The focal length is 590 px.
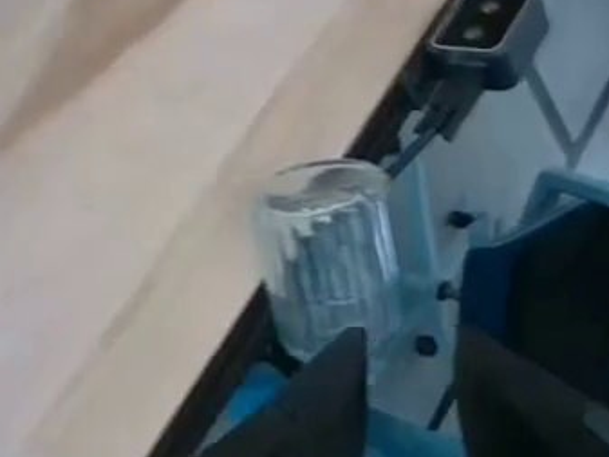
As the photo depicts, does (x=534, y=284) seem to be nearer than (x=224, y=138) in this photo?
No

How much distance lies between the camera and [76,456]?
242mm

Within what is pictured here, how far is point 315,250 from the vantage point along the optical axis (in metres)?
0.244

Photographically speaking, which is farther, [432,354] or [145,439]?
[432,354]

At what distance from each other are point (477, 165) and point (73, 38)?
170.9cm

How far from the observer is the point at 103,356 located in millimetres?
242

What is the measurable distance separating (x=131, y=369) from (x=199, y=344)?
32 mm

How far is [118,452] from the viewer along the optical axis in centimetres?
25.3

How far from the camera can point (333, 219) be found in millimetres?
241

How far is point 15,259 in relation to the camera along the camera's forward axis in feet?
0.707

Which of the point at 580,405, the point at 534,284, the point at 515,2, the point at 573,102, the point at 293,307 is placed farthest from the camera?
the point at 573,102

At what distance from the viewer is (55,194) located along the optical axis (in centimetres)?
21.9

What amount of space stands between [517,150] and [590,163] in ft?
1.902

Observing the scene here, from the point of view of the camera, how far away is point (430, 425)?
168.0 centimetres

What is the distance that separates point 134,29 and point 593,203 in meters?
1.070

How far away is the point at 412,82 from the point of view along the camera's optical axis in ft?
1.022

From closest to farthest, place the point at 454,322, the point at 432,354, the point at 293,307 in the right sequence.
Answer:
the point at 293,307 < the point at 454,322 < the point at 432,354

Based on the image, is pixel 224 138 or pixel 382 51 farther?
pixel 382 51

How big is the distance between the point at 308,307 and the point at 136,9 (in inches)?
5.25

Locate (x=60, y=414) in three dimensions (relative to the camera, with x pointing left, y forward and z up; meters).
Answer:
(0.095, 0.236, -0.073)

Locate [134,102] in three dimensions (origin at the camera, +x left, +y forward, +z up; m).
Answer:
(0.063, 0.230, 0.047)

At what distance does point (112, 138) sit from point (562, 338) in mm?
1050

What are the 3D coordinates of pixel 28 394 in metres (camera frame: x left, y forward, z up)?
(0.102, 0.227, -0.062)
